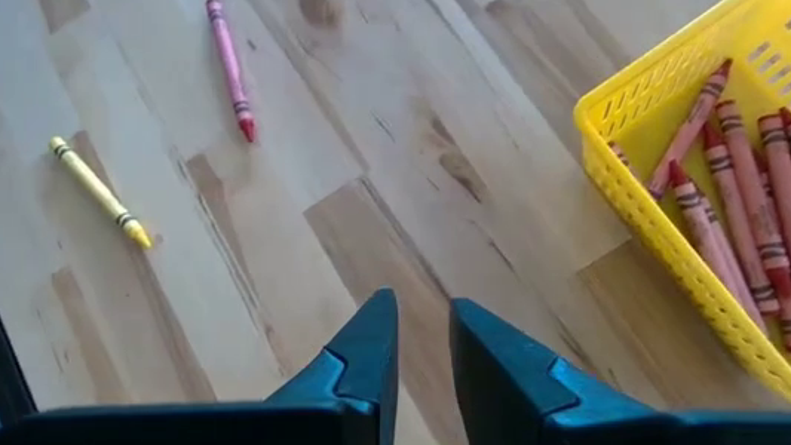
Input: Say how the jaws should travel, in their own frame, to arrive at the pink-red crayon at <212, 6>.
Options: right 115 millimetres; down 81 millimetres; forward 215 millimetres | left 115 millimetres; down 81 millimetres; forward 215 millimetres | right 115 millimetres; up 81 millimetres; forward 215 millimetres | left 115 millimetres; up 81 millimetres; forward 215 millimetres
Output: left 115 millimetres; up 81 millimetres; forward 215 millimetres
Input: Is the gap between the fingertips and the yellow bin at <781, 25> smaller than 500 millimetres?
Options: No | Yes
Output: Yes
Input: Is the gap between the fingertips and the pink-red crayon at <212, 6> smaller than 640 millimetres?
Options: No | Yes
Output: Yes
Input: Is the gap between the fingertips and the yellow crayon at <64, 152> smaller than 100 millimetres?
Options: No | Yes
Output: No
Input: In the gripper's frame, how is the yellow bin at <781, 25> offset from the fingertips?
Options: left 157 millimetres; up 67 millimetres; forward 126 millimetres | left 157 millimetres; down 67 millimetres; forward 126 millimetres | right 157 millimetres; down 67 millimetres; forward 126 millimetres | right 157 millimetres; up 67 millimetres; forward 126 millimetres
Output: right 157 millimetres; up 67 millimetres; forward 126 millimetres
